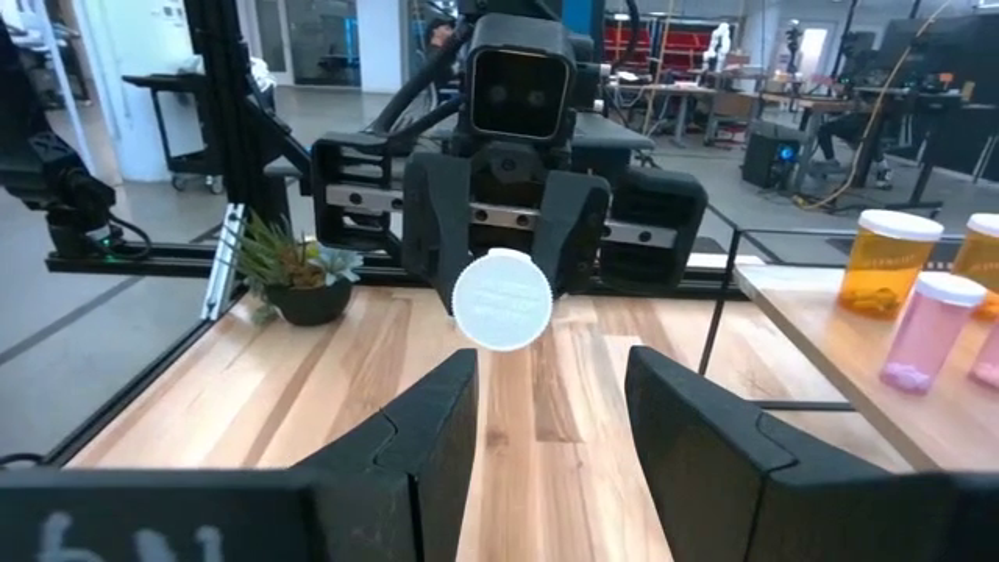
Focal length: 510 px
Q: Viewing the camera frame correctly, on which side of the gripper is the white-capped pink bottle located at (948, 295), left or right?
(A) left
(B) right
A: B
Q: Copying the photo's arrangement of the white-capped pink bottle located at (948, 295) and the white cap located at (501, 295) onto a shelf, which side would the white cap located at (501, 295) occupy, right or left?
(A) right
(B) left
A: B
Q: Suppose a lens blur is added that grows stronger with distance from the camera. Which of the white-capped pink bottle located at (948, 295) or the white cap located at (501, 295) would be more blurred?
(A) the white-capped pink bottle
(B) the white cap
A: A
